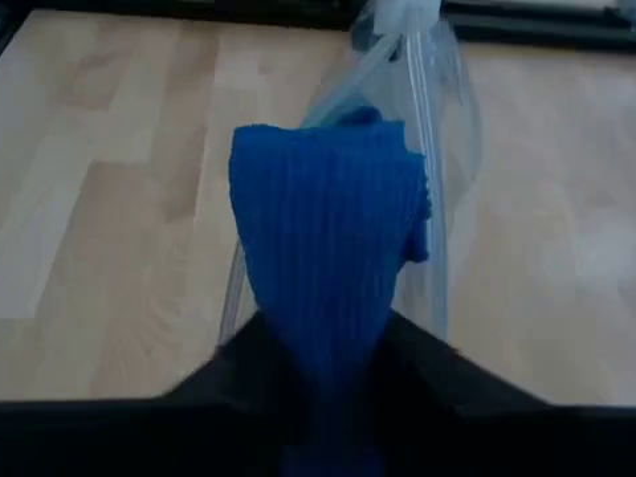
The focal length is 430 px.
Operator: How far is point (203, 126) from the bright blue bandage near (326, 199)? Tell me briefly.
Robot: They're about 30.1 cm apart.
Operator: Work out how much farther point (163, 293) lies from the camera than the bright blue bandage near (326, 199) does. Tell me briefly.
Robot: Roughly 18.4 cm farther from the camera.
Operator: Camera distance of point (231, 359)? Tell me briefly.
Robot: 7.0 cm.
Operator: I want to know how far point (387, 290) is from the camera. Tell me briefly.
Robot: It's roughly 7.5 cm from the lens.
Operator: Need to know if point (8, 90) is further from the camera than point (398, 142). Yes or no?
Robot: Yes.
